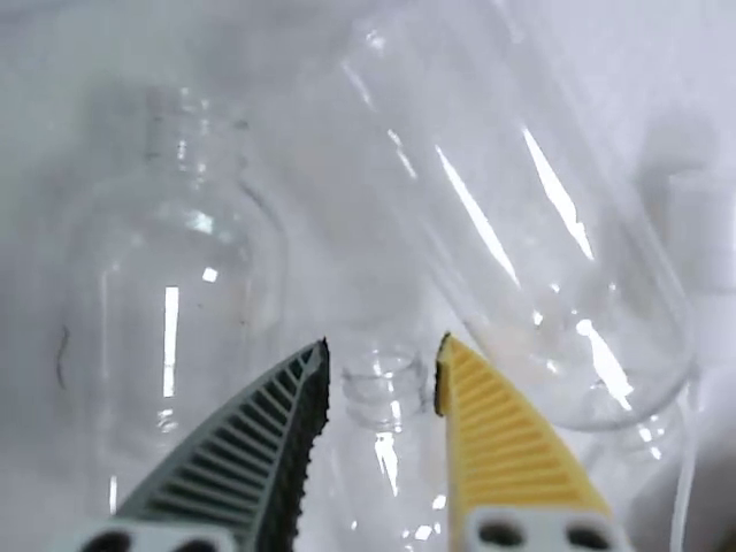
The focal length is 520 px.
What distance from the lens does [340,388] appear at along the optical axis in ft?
0.459

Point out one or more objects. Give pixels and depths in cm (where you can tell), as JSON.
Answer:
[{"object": "long bottle", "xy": [518, 220], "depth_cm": 12.4}, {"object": "rounder bottle", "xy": [174, 289], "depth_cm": 13.0}, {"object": "small clear bottle", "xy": [382, 397]}]

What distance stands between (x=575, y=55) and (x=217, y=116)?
79mm

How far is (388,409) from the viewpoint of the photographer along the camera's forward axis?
14.2 cm

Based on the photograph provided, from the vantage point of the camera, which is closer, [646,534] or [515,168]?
[515,168]

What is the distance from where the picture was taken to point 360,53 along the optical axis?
111mm

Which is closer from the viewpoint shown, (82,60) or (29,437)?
(82,60)

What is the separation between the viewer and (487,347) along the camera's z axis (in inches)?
5.33

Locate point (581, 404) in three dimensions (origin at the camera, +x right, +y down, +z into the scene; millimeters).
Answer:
(58, 34, 142)

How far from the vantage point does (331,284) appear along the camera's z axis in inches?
5.11

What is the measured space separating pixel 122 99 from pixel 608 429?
14.9 centimetres

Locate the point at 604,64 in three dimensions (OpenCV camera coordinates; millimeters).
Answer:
(51, -46, 113)

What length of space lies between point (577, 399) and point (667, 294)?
0.036 m

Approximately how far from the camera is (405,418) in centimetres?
14.3

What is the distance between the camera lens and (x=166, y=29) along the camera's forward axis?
0.110 metres

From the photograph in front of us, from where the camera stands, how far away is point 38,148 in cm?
11.8

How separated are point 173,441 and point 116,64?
0.319ft
